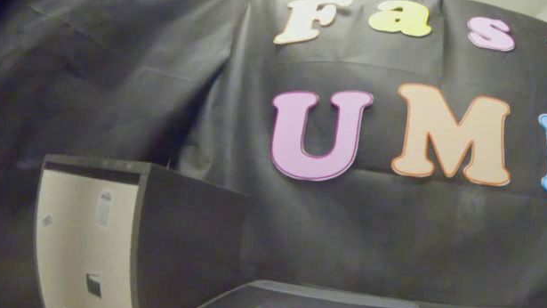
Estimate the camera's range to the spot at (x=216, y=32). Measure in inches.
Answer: 39.5 in
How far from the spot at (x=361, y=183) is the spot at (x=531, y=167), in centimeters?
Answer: 47.7 cm
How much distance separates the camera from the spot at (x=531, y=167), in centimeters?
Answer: 54.8 cm
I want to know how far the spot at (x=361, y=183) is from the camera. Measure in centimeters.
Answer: 70.8 cm
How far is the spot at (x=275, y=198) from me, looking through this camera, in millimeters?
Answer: 810 mm
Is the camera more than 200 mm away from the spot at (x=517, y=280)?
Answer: Yes
